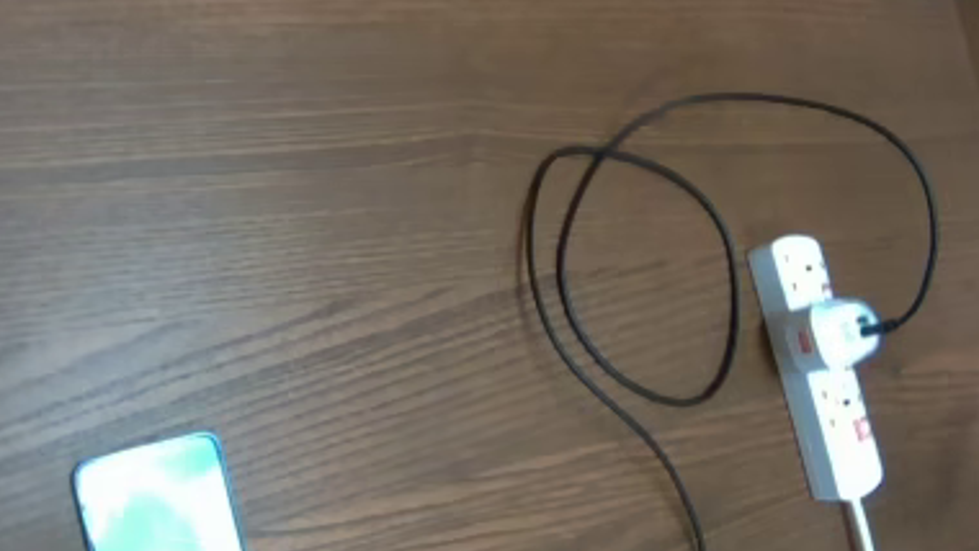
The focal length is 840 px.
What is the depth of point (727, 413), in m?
0.63
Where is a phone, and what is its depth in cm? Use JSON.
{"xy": [150, 493], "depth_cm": 43.1}
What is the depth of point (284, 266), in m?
0.49
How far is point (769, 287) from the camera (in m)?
0.65
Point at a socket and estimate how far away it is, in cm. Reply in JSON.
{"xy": [787, 263], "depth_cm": 64.8}
